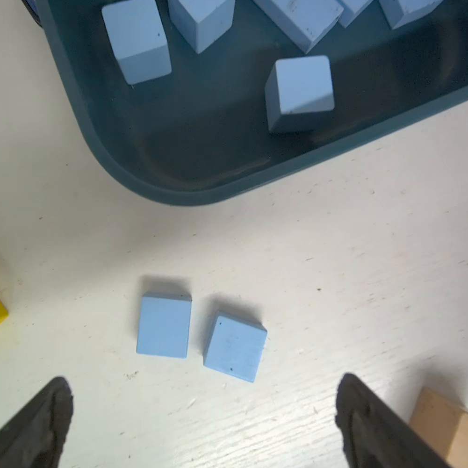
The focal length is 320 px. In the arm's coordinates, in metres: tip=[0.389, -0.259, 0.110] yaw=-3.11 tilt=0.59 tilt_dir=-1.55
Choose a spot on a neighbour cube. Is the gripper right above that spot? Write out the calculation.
Neighbour cube: at (234, 346)
Going straight down, the gripper lands at: (206, 322)
Offset right in the picture ≈ 0.016 m
Offset up in the picture ≈ -0.010 m
Picture right, in the arm's axes = (cos(yaw), sin(yaw)) = (cos(-3.11), sin(-3.11)) = (-1.000, -0.032)
Picture up, in the arm's axes = (-sin(yaw), cos(yaw)) = (0.032, -1.000)
Move = offset right × picture right + offset up × picture up = 0.016 × (-1.000, -0.032) + (-0.010) × (0.032, -1.000) = (-0.016, 0.009) m
New position = tip + move = (0.389, -0.259) + (-0.016, 0.009) = (0.373, -0.250) m
Length of the move = √((-0.016)² + 0.009²) = 0.018 m
Lined up (within 0.02 m)? 0.018 < 0.02, so yes
